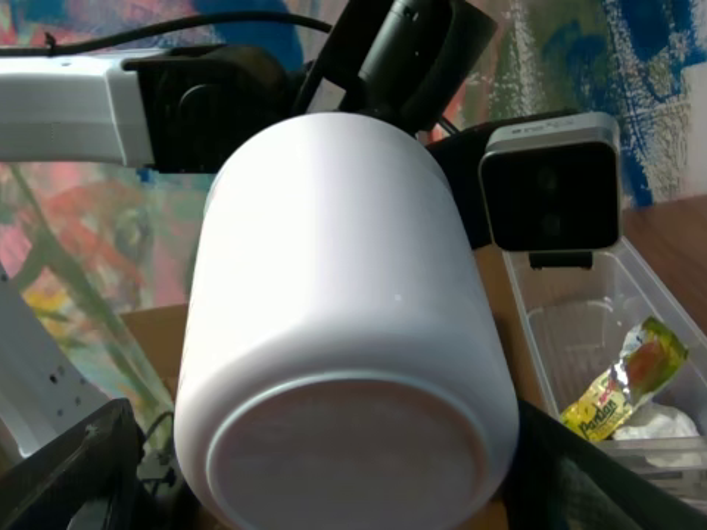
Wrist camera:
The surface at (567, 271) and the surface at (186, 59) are 56.2 cm apart.
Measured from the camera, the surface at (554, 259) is 18.2 cm away.
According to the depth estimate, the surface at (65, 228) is 99.7 cm from the camera.
